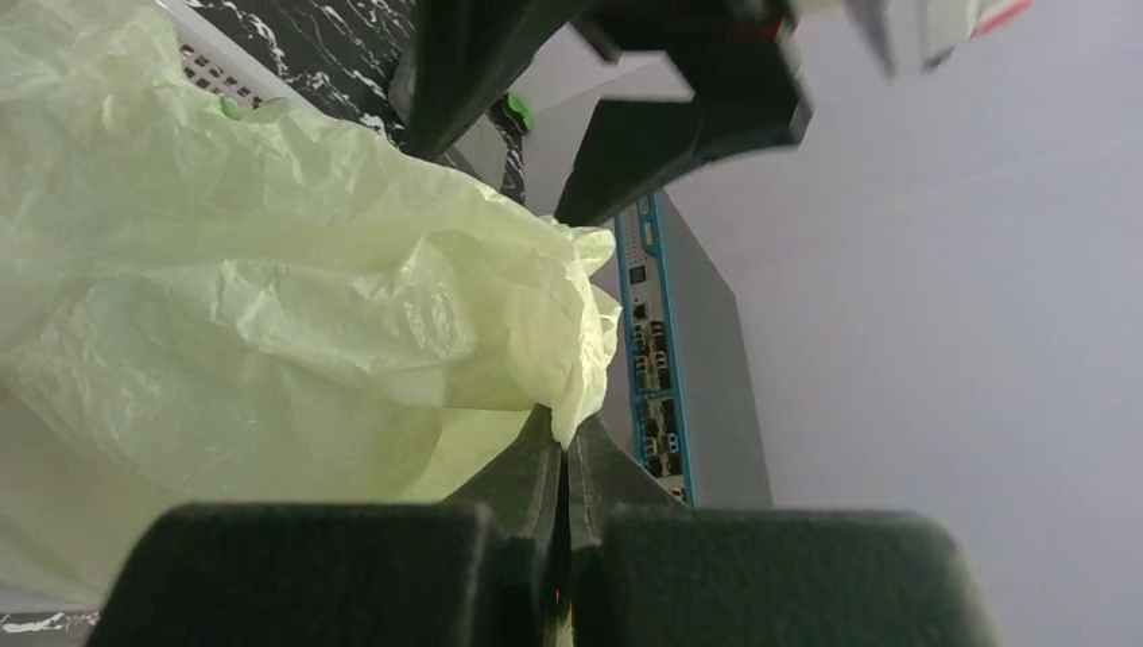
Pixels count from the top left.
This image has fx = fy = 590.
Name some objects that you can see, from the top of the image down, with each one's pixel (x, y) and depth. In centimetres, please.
1. white plastic basket: [210, 59], 39.3 cm
2. gray network switch: [696, 427], 45.5 cm

